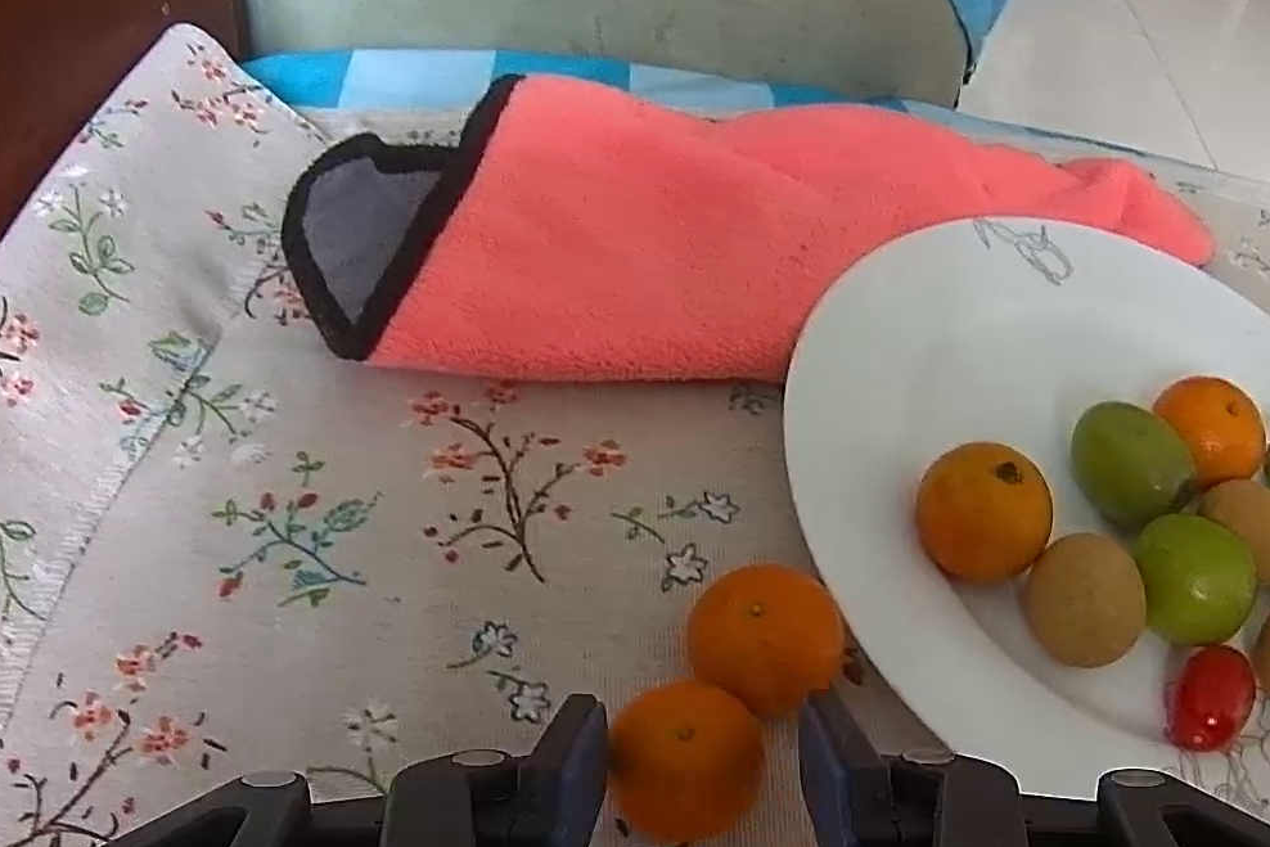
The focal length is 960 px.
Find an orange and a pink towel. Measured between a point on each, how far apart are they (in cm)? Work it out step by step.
Orange: pixel (766, 639), depth ≈ 18.6 cm
Pink towel: pixel (594, 233), depth ≈ 24.1 cm
Gap across the image ≈ 10.4 cm
Depth gap = 24.1 - 18.6 = 5.5 cm
Total distance = √(gap across the image² + depth gap²) = √(10.4² + 5.5²) = 11.8 cm
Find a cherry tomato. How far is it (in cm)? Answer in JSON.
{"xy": [1216, 685], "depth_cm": 19.0}
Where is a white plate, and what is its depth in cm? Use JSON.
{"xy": [987, 325], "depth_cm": 26.8}
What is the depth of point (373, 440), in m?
0.23
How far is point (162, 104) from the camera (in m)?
0.26
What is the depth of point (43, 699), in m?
0.17
